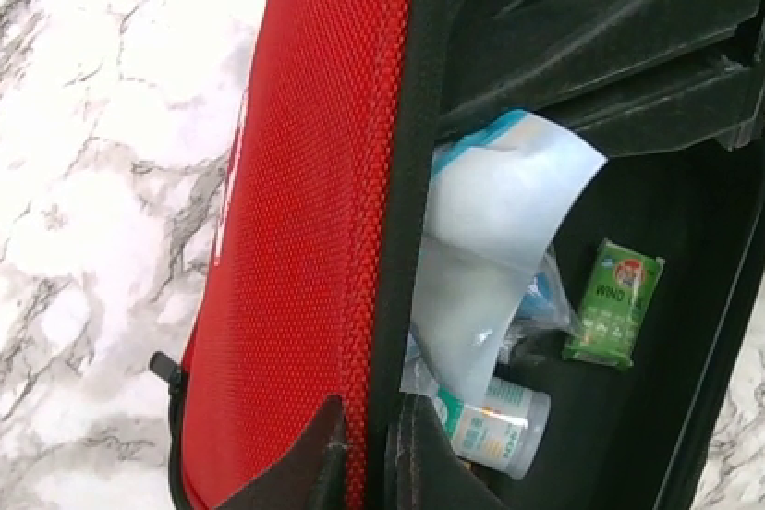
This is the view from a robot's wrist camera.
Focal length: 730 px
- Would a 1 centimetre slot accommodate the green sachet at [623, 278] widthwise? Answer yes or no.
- No.
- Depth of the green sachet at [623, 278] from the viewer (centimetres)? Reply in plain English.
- The distance from the camera to the green sachet at [623, 278] is 37.1 centimetres.
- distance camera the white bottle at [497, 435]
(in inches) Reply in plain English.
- Looking through the camera, the white bottle at [497, 435] is about 13.7 inches away.
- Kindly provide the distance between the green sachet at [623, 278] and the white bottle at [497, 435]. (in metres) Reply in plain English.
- The actual distance between the green sachet at [623, 278] and the white bottle at [497, 435] is close to 0.105 metres.
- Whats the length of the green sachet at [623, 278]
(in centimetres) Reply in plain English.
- Based on the photo, the length of the green sachet at [623, 278] is estimated at 6.0 centimetres.
